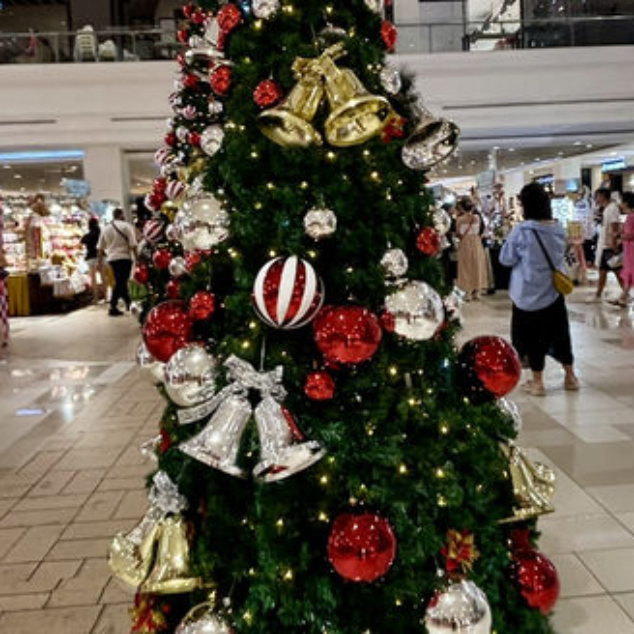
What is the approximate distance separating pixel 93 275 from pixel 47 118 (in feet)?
13.1

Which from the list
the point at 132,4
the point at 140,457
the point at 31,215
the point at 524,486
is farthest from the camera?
the point at 132,4

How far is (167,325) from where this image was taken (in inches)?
71.5

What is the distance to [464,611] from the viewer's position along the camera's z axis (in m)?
1.71

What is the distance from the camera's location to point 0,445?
470cm

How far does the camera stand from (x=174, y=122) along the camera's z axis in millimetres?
4884

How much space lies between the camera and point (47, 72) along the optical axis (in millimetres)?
15451

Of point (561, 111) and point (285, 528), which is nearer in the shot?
point (285, 528)

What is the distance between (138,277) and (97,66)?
1203 cm

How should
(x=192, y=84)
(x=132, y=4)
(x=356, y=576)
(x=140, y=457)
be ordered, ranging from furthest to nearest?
(x=132, y=4) > (x=140, y=457) > (x=192, y=84) > (x=356, y=576)

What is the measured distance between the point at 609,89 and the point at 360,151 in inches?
643

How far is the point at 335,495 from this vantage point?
1.75 metres

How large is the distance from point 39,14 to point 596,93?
15924 mm

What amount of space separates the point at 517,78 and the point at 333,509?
52.3ft

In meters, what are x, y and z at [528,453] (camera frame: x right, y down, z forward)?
(1.12, 0.71, 3.88)

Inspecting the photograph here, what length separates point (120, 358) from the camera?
7780 mm

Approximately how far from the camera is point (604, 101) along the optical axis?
16.1 m

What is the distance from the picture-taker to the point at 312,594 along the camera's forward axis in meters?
1.75

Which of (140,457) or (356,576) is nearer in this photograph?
(356,576)

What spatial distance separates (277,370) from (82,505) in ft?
7.48

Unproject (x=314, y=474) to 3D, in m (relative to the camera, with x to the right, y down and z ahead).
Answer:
(-0.01, 0.36, 1.75)

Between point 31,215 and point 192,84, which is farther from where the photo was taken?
point 31,215

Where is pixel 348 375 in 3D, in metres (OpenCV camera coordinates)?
(0.08, 0.14, 1.79)
